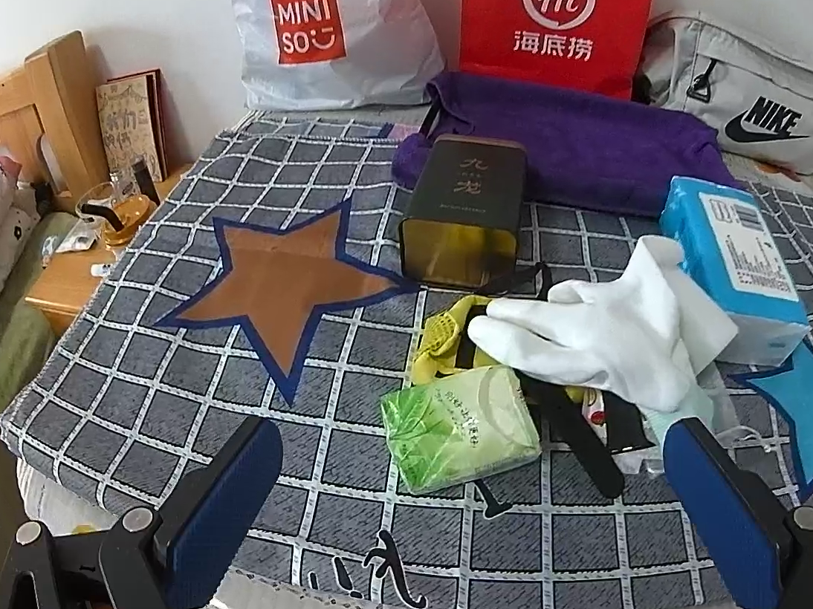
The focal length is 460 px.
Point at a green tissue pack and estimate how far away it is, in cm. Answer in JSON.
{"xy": [463, 426], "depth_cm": 22.5}
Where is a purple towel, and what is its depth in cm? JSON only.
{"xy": [594, 151], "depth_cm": 48.3}
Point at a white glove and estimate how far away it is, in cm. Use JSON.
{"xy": [636, 336], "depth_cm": 22.7}
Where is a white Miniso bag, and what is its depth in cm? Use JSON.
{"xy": [334, 27], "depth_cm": 41.1}
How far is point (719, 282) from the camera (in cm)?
28.2
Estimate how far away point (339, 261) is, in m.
0.342
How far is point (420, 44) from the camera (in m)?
0.482
